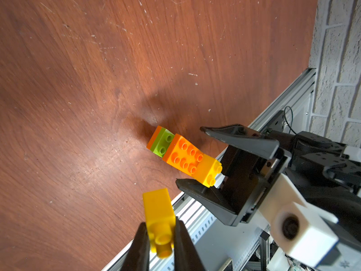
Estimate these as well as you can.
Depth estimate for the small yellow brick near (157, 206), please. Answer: The camera is 7.7 centimetres from the small yellow brick near (157, 206).
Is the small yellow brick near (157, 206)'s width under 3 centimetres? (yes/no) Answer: yes
